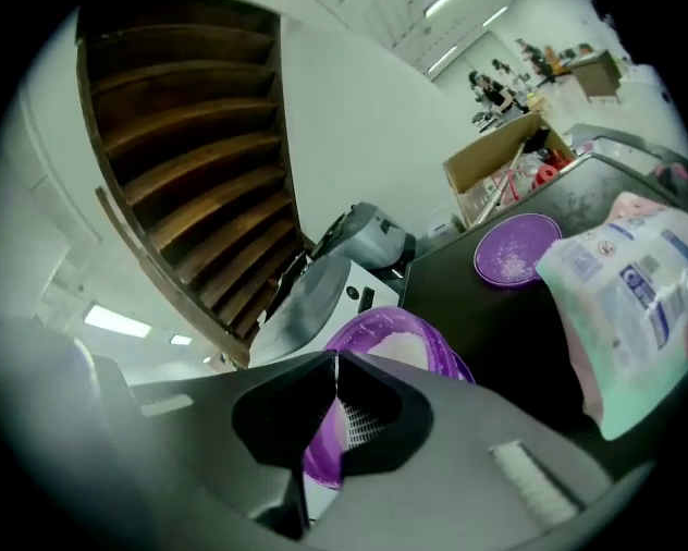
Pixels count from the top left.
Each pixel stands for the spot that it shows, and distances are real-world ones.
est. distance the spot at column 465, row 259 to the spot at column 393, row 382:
35.7 centimeters
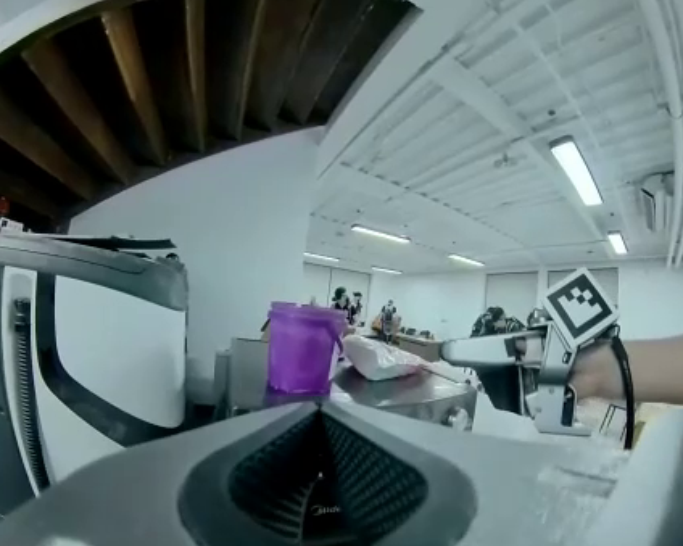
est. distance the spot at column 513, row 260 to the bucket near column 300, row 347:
572.6 centimeters
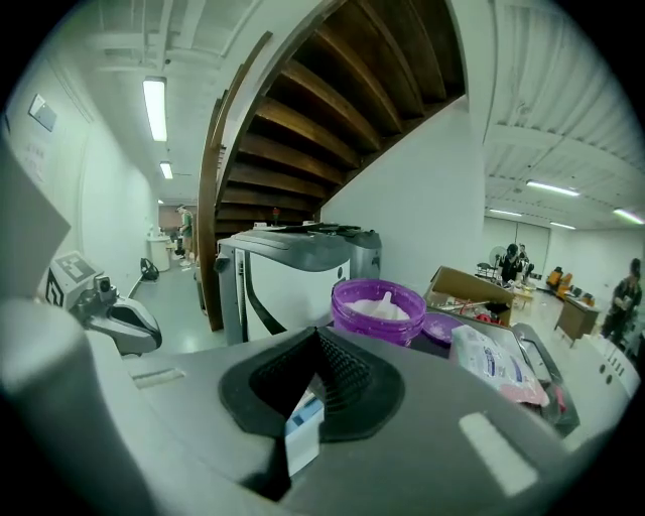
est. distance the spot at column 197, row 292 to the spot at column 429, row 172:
350.3 centimeters
